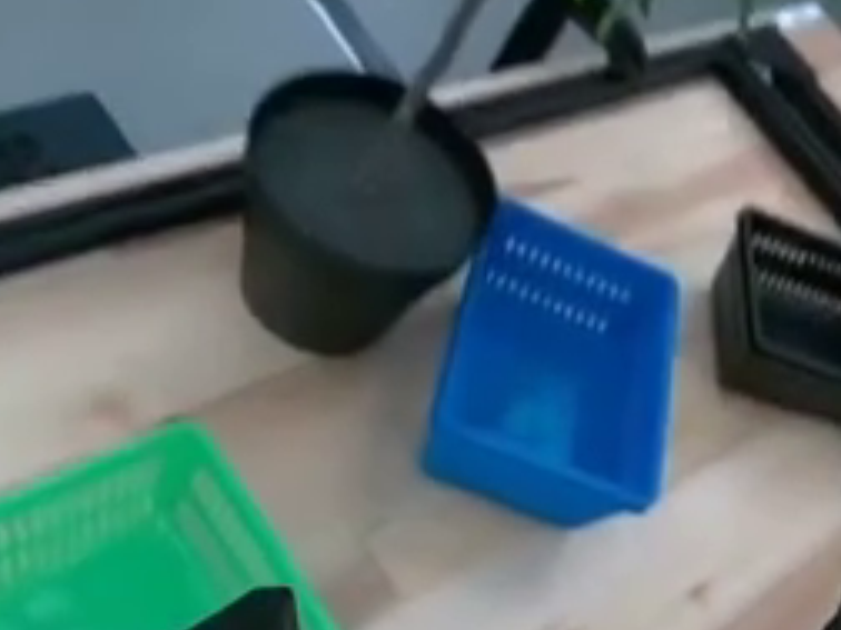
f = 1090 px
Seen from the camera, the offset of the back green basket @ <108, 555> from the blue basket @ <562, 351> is 0.21 m left, 0.10 m down and 0.17 m back.
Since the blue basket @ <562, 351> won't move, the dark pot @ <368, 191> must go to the right in the image to meet it.
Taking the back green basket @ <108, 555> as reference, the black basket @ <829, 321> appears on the right side in the photo.
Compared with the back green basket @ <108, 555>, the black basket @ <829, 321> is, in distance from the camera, farther.
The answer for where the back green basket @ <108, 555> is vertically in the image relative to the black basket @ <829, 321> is down.
